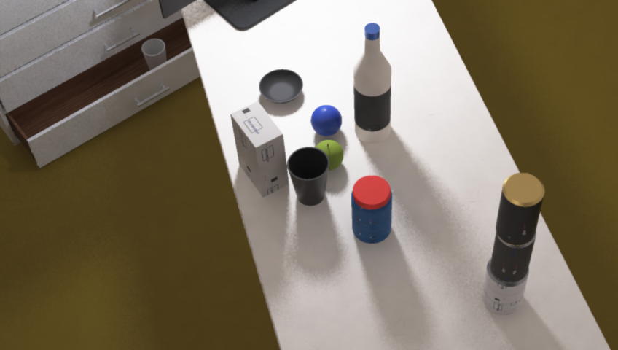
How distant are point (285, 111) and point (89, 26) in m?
0.955

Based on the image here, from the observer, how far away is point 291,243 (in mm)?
1986

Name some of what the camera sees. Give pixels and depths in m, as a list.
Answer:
- bottle [372,90]: 1.989 m
- box [260,148]: 1.934 m

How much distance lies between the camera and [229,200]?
287.0 centimetres

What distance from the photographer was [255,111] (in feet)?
6.489

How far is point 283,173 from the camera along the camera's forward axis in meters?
2.036

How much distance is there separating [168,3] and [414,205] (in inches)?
27.98

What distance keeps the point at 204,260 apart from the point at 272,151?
867 millimetres

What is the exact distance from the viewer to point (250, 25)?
7.668ft

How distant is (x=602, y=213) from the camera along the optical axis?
2.780 m

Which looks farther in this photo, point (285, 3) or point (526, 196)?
point (285, 3)

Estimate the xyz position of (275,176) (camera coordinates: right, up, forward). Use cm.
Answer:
(-6.6, -0.4, 202.8)

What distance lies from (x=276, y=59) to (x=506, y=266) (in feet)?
2.619

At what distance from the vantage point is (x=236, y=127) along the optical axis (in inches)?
78.14

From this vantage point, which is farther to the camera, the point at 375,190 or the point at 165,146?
the point at 165,146

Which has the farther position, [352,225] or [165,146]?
[165,146]

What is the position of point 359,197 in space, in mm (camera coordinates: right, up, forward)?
(94, -41, 1883)

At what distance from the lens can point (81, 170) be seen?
2963 mm
